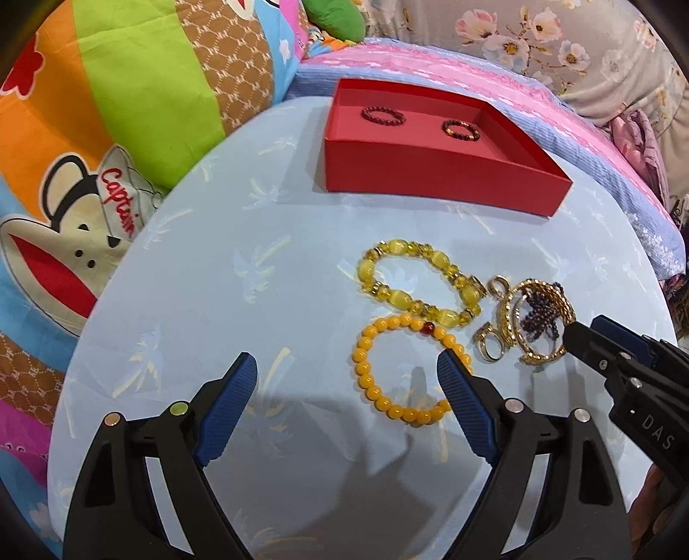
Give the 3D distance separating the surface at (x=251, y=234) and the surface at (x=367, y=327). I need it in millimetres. Roughly 108 mm
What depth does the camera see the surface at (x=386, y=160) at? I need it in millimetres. Roughly 184 mm
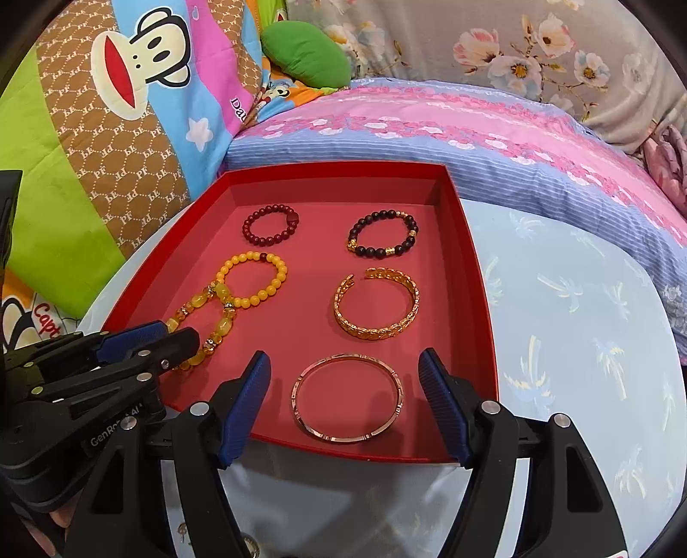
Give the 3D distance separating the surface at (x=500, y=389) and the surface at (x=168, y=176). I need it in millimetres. Roughly 434 mm
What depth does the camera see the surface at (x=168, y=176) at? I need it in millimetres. Roughly 289 mm
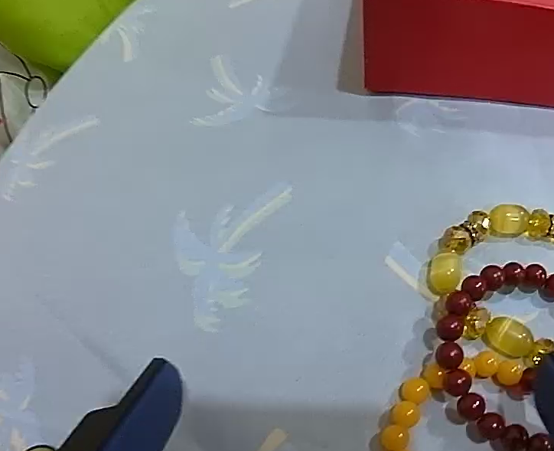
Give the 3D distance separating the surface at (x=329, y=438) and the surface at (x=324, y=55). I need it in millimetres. Roughly 159 mm
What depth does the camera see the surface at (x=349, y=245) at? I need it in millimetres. Roughly 149 mm
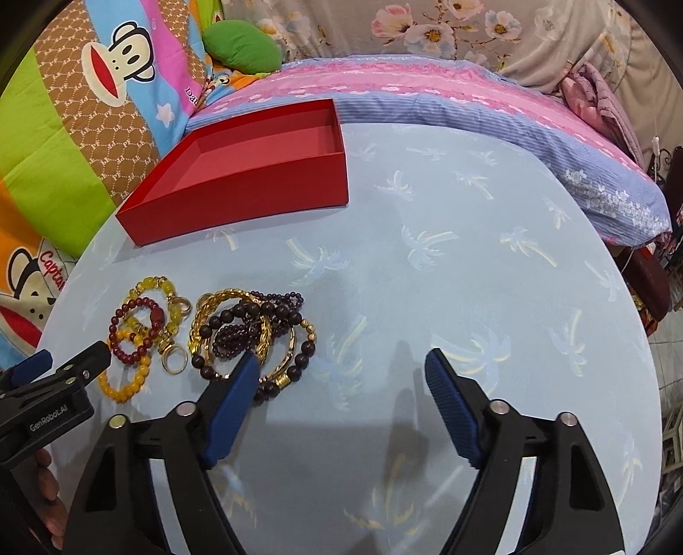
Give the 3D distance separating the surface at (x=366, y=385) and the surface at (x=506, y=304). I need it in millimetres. Roughly 106 mm
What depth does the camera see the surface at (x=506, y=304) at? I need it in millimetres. Roughly 152 mm
